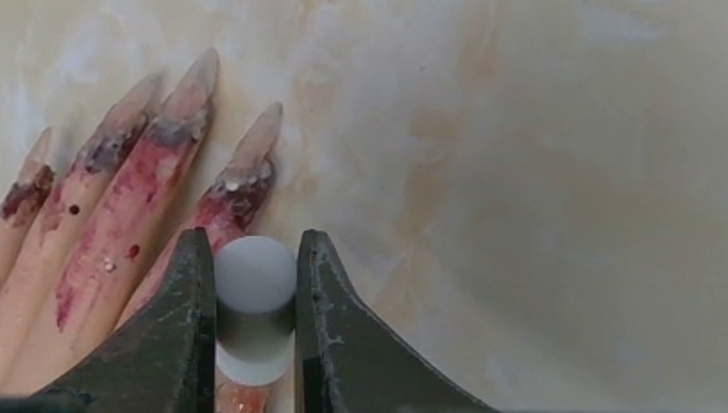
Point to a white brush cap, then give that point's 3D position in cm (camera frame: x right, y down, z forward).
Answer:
[254,299], at (-1.8, 1.5, 12.7)

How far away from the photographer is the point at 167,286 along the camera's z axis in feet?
0.360

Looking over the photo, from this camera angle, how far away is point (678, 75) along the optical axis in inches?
5.54

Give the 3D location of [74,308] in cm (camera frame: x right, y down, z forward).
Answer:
(-6.6, 2.3, 17.2)

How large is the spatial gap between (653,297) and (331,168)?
0.231 feet

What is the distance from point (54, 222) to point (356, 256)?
0.248 ft

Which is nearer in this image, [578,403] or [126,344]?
[126,344]

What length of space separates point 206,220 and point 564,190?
77mm

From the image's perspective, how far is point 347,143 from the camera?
0.173 metres

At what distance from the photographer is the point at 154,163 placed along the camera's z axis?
17.8 centimetres

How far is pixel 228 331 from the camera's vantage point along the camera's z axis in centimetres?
12.9

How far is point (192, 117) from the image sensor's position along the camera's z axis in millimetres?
183

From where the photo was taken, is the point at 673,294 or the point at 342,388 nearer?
the point at 342,388

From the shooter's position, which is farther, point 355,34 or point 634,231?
point 355,34

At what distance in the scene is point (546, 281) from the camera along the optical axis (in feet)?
0.507

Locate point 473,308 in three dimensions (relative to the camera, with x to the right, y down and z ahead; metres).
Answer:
(0.022, 0.020, 0.162)

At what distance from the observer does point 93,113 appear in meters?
0.209
